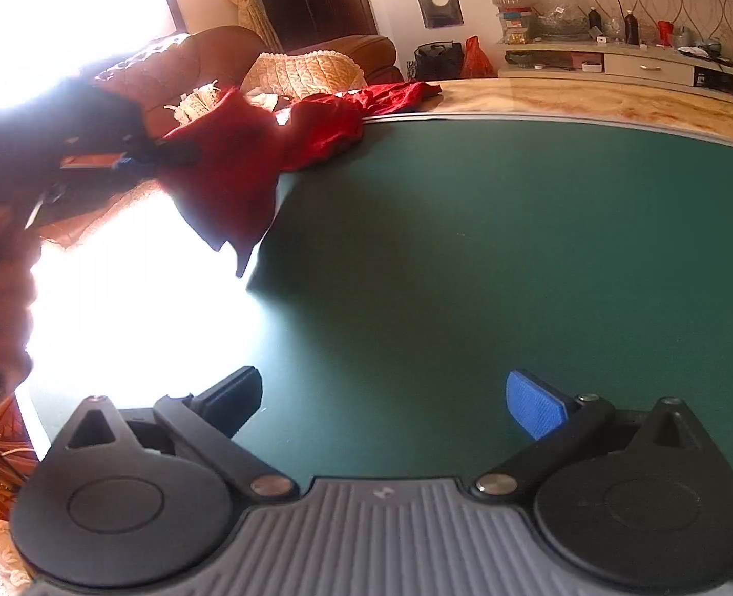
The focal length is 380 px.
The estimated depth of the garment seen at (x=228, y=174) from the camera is 0.273 m.
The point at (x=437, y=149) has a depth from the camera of 0.398 m.
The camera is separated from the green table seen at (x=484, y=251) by 0.256 m.
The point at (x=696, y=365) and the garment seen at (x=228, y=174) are 0.337 m apart.
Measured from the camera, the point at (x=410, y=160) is 0.393 m away.
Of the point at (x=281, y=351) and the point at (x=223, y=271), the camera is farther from the point at (x=223, y=271).
